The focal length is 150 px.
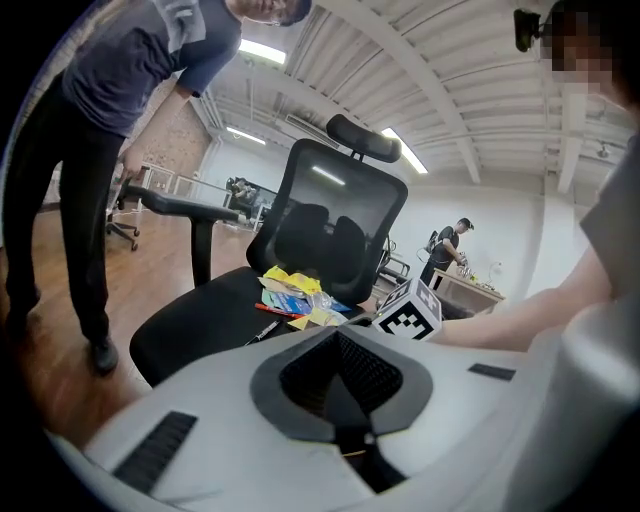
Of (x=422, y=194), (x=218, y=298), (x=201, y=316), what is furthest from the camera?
(x=422, y=194)

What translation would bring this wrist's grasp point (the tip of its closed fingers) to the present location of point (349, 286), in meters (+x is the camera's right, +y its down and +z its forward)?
(0.065, 0.082, 0.454)

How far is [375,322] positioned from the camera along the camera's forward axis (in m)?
0.194

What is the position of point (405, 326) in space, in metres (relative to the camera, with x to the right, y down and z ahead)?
(0.100, 0.101, 0.178)

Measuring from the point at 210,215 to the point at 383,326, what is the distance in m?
0.360

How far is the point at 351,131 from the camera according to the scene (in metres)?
0.582

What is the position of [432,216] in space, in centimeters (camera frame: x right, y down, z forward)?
(230.8, -77.8, 301.6)

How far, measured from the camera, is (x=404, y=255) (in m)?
3.375

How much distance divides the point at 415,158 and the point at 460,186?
1370 millimetres

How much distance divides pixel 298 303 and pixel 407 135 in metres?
3.484

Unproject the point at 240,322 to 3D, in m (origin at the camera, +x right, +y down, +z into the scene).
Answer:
(-0.150, 0.120, 0.217)

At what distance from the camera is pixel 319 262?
1.783 feet

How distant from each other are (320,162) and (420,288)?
1.836 feet

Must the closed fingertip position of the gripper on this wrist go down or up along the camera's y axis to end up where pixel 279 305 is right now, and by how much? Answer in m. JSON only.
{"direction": "down", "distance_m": 0.067}

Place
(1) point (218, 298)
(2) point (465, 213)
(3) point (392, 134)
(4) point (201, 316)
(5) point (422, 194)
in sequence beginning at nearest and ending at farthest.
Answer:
(4) point (201, 316)
(1) point (218, 298)
(3) point (392, 134)
(2) point (465, 213)
(5) point (422, 194)

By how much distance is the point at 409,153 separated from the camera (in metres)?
2.161

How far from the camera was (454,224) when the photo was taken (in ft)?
8.501

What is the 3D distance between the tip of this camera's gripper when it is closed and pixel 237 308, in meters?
0.230

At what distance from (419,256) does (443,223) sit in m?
0.892

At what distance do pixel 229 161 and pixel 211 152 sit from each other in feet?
2.223

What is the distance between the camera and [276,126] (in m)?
3.044

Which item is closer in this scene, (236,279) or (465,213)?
(236,279)

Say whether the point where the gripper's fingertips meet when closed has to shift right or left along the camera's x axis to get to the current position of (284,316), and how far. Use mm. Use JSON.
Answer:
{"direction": "left", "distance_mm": 102}

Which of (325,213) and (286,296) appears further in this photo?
(325,213)

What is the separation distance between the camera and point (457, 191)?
2583 millimetres

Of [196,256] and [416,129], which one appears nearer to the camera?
[196,256]

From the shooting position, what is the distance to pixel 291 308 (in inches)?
12.73
